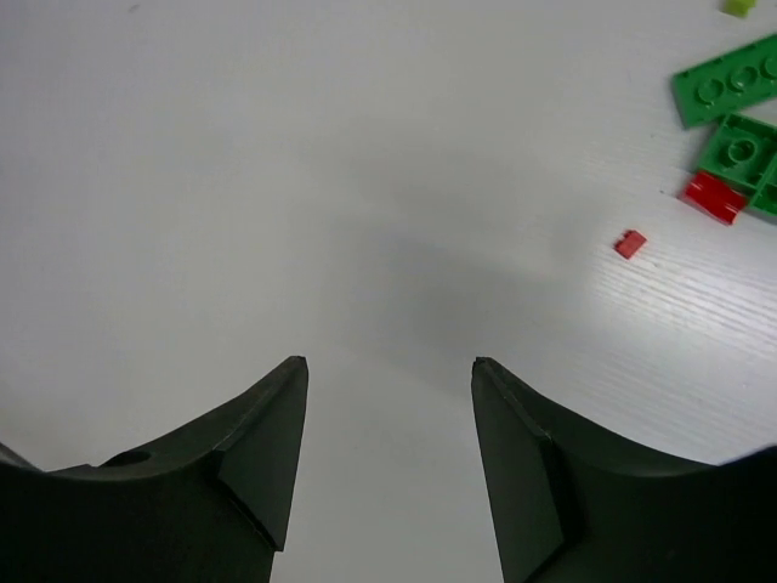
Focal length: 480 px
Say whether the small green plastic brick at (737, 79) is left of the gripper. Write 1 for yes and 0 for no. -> 0
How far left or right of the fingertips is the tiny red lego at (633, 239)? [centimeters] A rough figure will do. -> 15 centimeters to the right
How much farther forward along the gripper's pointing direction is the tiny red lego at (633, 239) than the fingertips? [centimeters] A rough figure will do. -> 13 centimeters
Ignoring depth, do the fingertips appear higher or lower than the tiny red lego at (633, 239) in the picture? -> lower
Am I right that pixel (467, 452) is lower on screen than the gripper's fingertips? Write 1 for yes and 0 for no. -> 1
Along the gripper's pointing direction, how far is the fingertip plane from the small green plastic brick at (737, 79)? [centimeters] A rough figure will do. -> 18 centimeters
